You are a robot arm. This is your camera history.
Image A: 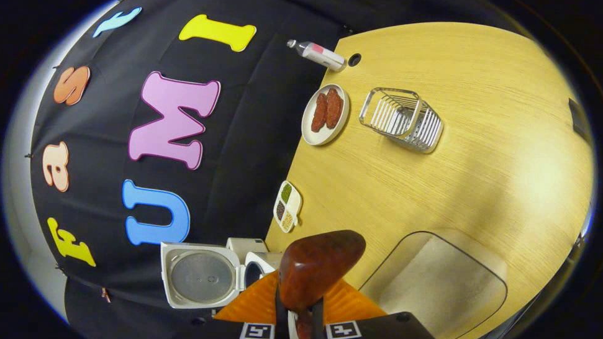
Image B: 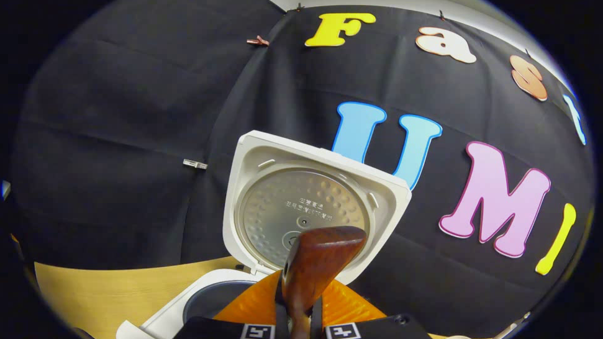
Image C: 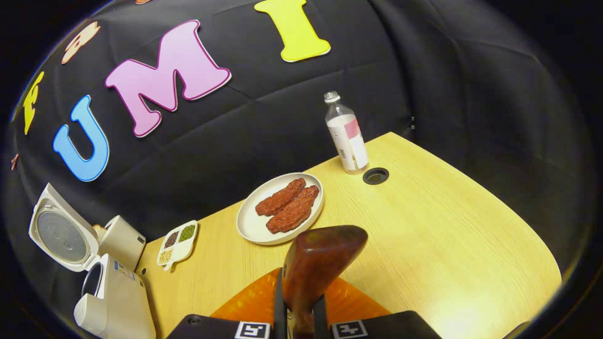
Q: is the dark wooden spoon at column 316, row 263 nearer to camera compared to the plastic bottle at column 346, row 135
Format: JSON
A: {"estimate": true}
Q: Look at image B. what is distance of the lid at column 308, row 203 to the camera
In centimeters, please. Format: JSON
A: {"estimate_cm": 24}
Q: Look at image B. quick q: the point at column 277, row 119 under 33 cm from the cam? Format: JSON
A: {"estimate": false}
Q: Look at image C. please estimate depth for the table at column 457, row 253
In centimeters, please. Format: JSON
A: {"estimate_cm": 18}
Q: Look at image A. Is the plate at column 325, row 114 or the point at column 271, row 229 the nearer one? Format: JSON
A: {"estimate": "plate at column 325, row 114"}
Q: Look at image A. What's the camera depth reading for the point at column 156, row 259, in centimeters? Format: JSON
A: {"estimate_cm": 64}
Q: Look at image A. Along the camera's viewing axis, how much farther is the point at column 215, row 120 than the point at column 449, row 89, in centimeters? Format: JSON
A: {"estimate_cm": 40}
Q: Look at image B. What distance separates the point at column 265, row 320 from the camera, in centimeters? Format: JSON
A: {"estimate_cm": 6}
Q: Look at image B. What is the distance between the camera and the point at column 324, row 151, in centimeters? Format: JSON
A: {"estimate_cm": 22}
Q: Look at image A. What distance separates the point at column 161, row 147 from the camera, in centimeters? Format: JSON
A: {"estimate_cm": 58}
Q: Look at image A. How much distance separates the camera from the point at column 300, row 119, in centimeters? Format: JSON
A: {"estimate_cm": 78}
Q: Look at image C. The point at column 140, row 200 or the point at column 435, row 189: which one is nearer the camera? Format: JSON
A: {"estimate": "point at column 435, row 189"}
